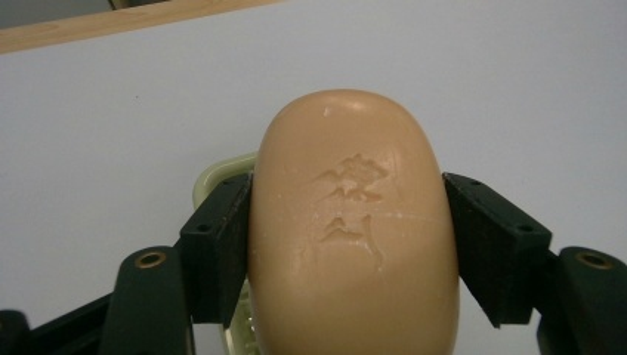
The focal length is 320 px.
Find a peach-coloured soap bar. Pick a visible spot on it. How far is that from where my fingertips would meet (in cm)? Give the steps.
Where the fingertips would meet: pixel (340, 198), depth ≈ 11.4 cm
Peach-coloured soap bar: pixel (354, 259), depth ≈ 7.2 cm
Forward = object depth - fingertip depth = 7.2 - 11.4 = -4.2 cm
Right of the fingertips ≈ -0.1 cm
Down from the fingertips ≈ 1.1 cm
Straight-line distance = √(forward² + right² + down²) = √((-4.2)² + (-0.1)² + 1.1²) = 4.3 cm
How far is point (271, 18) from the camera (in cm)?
30.7
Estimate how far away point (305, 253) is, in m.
0.074
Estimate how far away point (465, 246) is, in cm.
8.2
